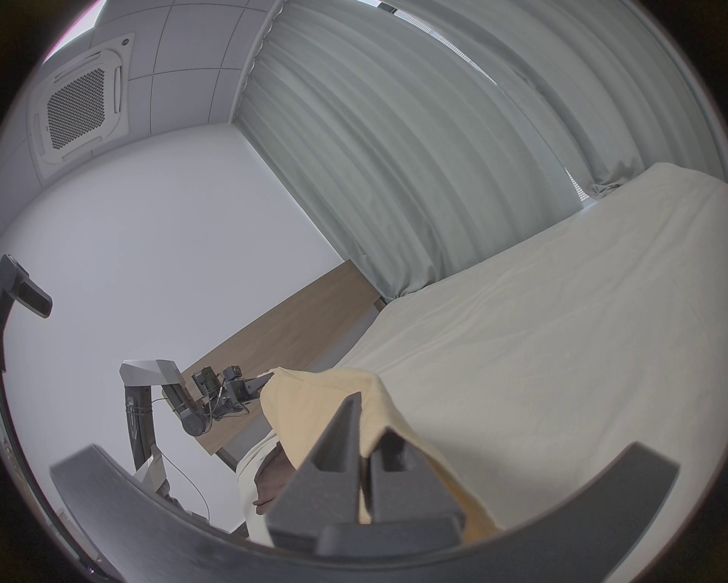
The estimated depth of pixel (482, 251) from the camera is 100.2 centimetres.
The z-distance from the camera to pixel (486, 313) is 57.4 centimetres.
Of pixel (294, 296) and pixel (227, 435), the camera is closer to pixel (227, 435).
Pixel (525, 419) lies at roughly 22.5 centimetres from the camera.
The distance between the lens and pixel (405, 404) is 47.2 centimetres.
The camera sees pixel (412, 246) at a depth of 122.9 centimetres.
